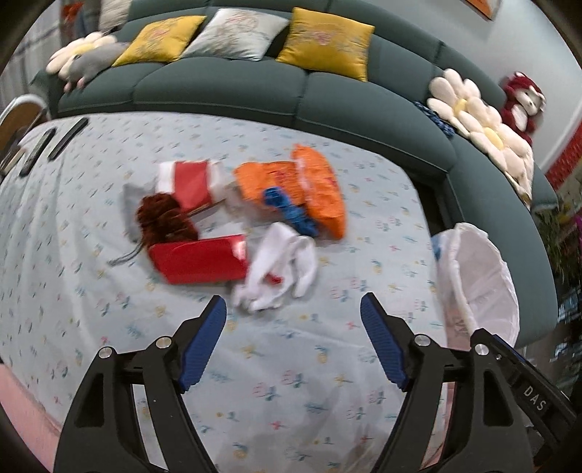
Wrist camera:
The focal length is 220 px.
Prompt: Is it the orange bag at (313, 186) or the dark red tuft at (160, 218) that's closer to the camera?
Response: The dark red tuft is nearer the lens.

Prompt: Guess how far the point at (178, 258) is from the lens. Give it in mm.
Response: I'd estimate 194 millimeters.

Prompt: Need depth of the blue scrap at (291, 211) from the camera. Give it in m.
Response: Maybe 0.261 meters.

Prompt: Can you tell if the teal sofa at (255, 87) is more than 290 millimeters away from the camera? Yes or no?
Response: yes

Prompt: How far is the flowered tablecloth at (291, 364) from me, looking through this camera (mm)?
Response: Approximately 197 millimeters.

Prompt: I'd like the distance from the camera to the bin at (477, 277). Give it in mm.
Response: It's roughly 380 millimeters from the lens.

